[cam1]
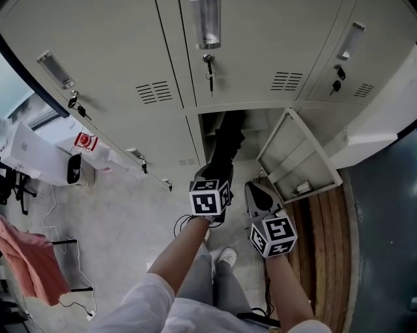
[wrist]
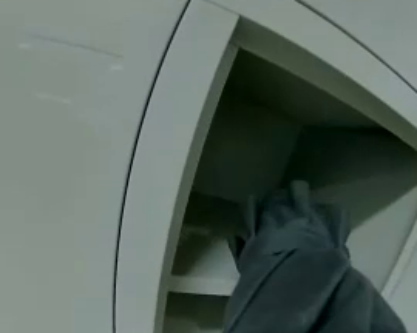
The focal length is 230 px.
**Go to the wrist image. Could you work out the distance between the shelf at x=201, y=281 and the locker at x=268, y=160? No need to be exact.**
39 centimeters

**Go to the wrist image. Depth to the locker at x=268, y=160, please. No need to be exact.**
56 centimeters

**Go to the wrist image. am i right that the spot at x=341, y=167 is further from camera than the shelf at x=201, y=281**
yes

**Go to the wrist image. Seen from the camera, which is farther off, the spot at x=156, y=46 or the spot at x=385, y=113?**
the spot at x=385, y=113

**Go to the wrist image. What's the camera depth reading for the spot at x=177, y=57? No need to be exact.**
14 centimeters

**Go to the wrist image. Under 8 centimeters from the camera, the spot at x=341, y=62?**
no

